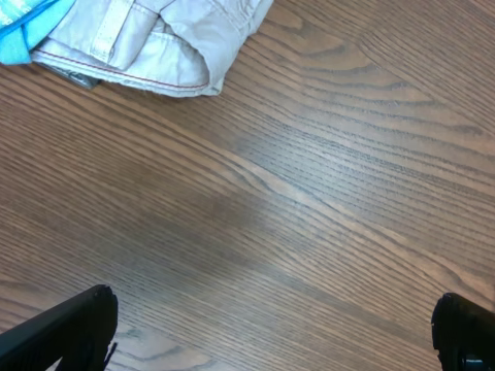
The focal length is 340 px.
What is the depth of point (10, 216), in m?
0.252
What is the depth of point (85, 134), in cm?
25.5
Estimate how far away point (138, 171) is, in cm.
26.3
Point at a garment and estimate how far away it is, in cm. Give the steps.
Location: (158, 45)
Endpoints: (38, 48), (239, 48)
Apparent span = 239 - 38 = 201 px
True span ≈ 12.7 cm
Distance from the camera = focal length · true span / apparent span = 340 · 12.7 / 201 = 21.5 cm
